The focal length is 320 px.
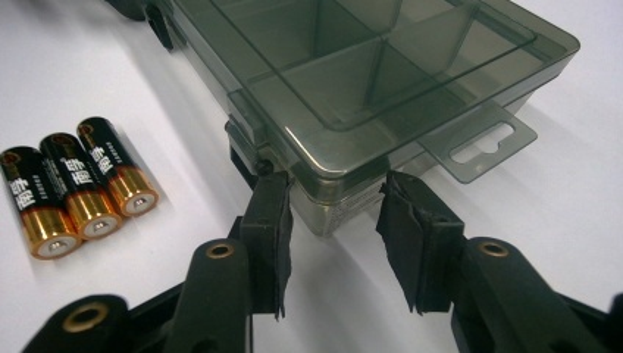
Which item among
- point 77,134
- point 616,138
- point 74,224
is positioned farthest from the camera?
point 616,138

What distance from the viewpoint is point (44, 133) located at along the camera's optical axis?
152 millimetres

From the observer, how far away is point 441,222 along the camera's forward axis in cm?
6.9

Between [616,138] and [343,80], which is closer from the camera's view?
[343,80]

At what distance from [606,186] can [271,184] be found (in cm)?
17.3

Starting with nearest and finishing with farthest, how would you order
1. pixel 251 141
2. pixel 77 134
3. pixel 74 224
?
pixel 251 141
pixel 74 224
pixel 77 134

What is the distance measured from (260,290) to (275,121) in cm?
4.5

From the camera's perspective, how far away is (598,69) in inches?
8.25

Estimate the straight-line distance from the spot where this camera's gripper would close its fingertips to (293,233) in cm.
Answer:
3.1

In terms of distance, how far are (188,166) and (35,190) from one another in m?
0.056

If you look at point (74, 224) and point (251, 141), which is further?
point (74, 224)

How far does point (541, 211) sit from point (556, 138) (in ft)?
0.172

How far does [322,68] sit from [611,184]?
15.9 centimetres

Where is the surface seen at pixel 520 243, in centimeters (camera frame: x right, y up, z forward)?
(9.1, -2.9, 13.8)

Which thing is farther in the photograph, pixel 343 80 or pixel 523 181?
pixel 523 181

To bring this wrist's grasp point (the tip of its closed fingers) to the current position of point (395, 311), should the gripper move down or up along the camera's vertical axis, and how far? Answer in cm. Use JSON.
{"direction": "down", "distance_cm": 4.4}

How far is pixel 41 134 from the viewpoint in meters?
0.151

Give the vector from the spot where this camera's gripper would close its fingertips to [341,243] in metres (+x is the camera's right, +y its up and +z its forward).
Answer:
(0.004, -0.021, 0.019)

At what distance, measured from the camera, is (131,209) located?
0.125 metres

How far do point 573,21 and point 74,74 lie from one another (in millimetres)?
343

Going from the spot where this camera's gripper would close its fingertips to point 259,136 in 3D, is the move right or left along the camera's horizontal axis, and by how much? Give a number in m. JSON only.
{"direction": "left", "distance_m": 0.024}

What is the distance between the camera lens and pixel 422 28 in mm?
149

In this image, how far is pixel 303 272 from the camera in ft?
0.406

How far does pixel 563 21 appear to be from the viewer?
0.789 feet

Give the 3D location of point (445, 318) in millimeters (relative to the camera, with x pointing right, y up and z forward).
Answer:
(50, -53, 118)

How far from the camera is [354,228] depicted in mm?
136

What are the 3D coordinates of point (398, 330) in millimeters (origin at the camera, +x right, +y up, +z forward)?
(32, -56, 115)
